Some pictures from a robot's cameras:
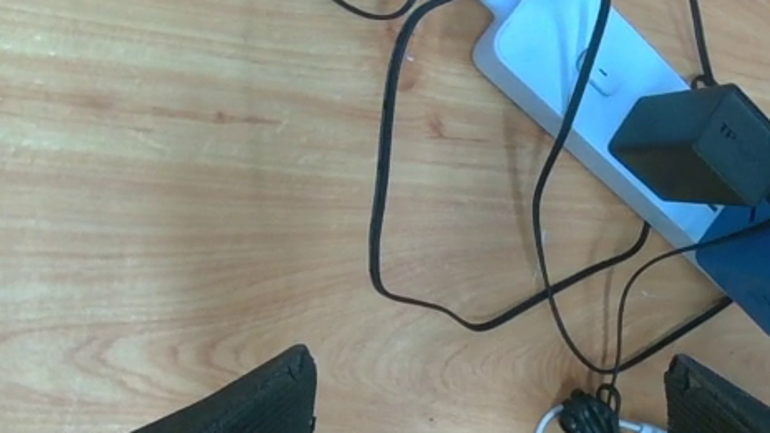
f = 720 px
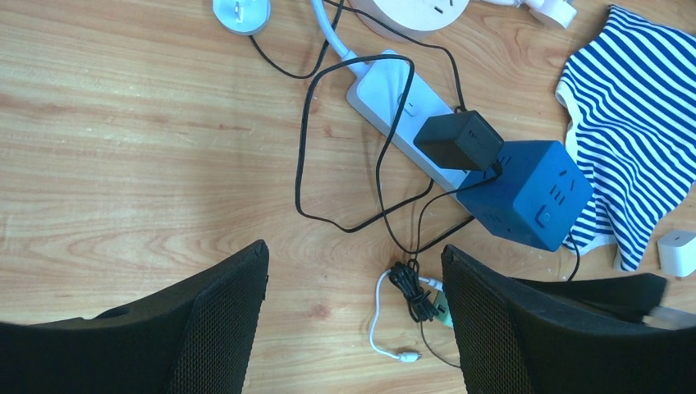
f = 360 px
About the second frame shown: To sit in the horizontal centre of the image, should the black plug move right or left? left
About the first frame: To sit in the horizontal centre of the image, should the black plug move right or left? left
